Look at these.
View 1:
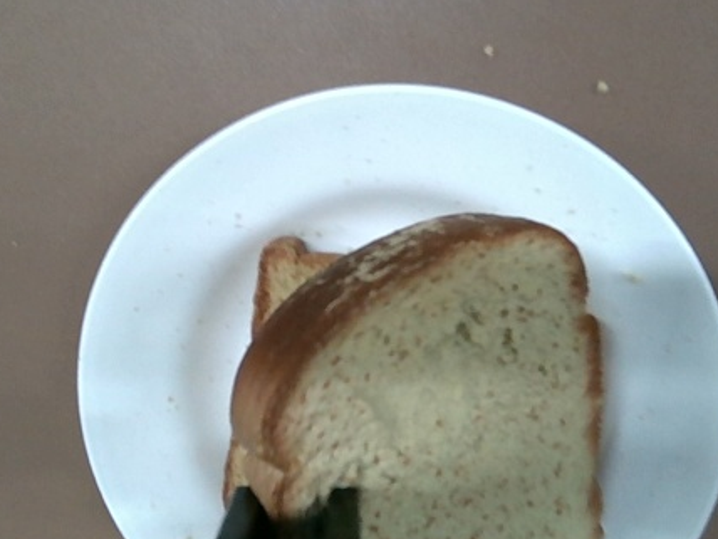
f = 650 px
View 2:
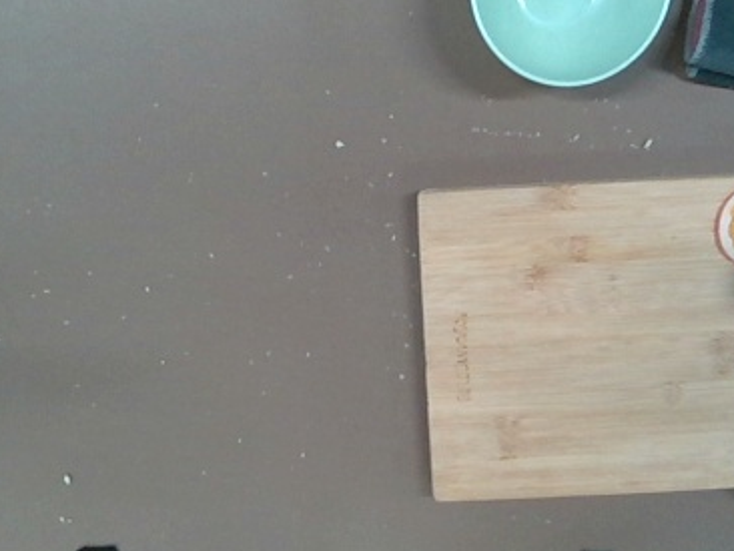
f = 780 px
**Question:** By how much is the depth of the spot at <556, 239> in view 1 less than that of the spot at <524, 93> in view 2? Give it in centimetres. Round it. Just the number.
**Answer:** 36

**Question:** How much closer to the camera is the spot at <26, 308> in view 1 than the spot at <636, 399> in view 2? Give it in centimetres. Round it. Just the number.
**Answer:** 29

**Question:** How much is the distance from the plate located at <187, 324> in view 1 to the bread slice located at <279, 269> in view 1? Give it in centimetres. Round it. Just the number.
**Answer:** 4

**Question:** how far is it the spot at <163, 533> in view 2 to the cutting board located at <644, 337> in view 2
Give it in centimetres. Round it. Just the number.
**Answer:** 41

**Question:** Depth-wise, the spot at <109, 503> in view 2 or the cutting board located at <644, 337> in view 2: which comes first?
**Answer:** cutting board located at <644, 337> in view 2

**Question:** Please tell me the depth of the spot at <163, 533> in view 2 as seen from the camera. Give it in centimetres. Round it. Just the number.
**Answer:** 63

